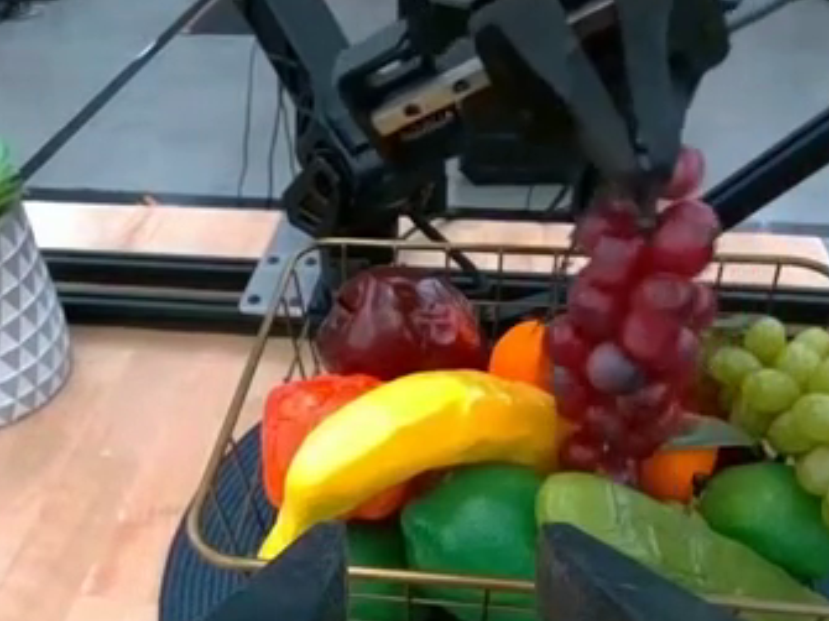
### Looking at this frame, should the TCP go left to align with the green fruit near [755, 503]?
no

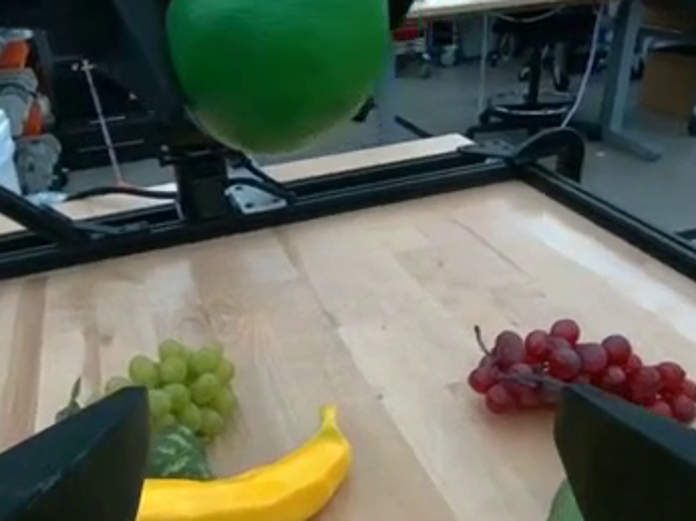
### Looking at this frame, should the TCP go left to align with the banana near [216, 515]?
yes

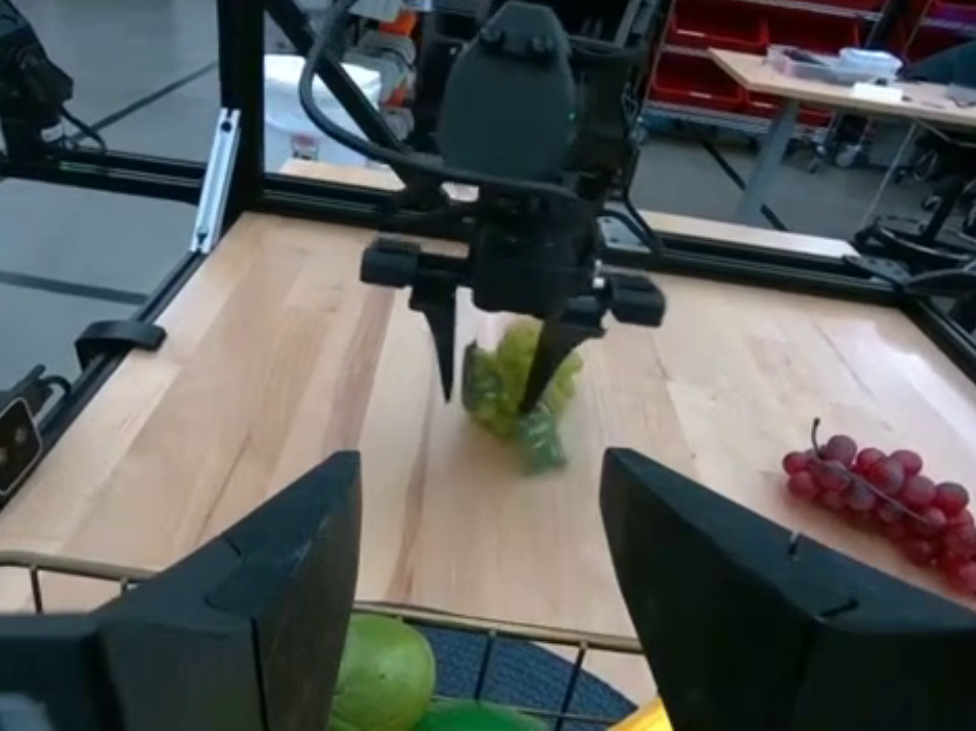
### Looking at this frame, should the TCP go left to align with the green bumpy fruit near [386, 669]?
yes

